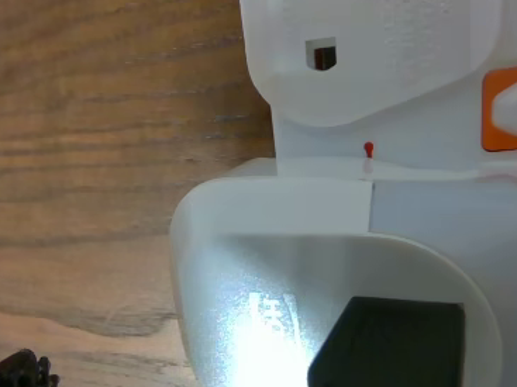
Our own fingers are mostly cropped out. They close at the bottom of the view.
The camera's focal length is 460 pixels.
What forward distance along the tool axis separates the fingertips from the white adapter at column 431, row 61?
[1] 1.3 centimeters
[2] 2.3 centimeters
1
Horizontal and vertical move so the jaws point at the unused outlet at column 321, row 47?
[1] 1.3 centimeters right, 6.3 centimeters up
[2] 1.3 centimeters right, 6.3 centimeters down
1
Sideways distance, fingertips to the white adapter at column 431, row 61?
[1] 3.1 centimeters left
[2] 3.1 centimeters right
2
